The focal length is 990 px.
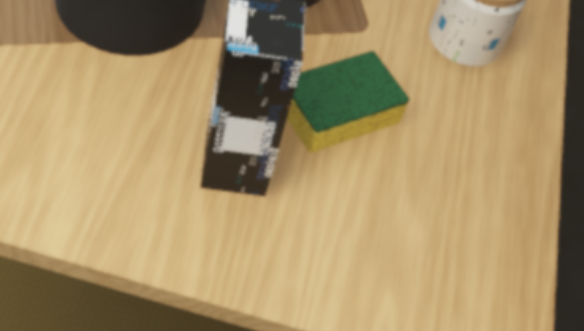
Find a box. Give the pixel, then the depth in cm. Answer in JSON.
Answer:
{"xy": [252, 91], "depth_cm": 84.1}

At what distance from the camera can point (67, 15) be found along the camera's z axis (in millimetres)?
1028

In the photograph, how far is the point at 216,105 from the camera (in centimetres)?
85.7

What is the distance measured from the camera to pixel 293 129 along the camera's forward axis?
1.019 metres

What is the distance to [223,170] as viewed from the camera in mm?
932

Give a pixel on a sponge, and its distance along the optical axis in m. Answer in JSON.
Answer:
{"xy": [345, 102], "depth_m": 1.003}

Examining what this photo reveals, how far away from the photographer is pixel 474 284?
0.949m

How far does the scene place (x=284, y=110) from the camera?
86.0 centimetres

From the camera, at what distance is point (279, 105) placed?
0.855 m

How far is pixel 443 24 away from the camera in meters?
1.094
